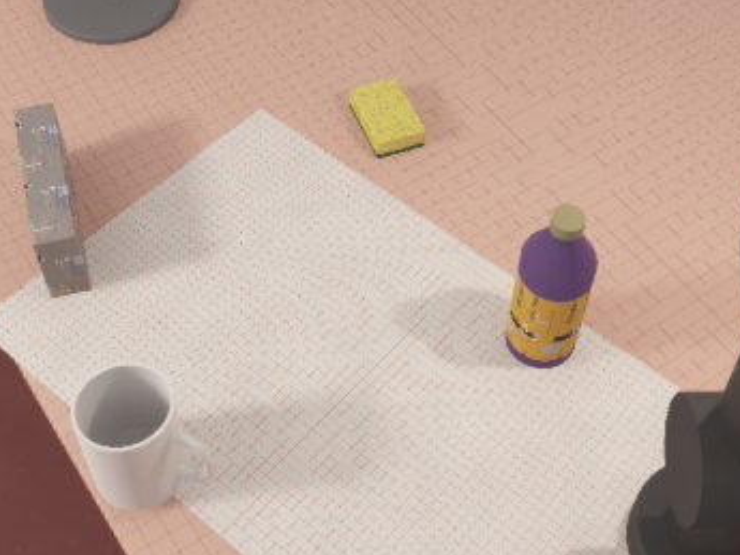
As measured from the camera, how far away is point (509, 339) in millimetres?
1089

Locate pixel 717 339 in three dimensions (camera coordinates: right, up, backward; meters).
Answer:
(0.344, -0.062, -1.110)

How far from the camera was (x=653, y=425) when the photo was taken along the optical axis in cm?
105.3

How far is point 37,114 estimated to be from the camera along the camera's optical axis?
1.155m

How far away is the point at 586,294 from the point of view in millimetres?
1007

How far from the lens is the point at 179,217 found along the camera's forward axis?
119.1 centimetres

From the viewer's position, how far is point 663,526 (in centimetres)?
95.8

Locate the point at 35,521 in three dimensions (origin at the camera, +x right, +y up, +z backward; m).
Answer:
(-0.490, -0.359, -1.743)

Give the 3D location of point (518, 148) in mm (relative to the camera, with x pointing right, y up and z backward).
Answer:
(165, 143, -1255)

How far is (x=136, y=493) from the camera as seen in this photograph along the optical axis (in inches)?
38.50

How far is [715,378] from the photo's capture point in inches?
42.69

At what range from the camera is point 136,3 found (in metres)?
1.363
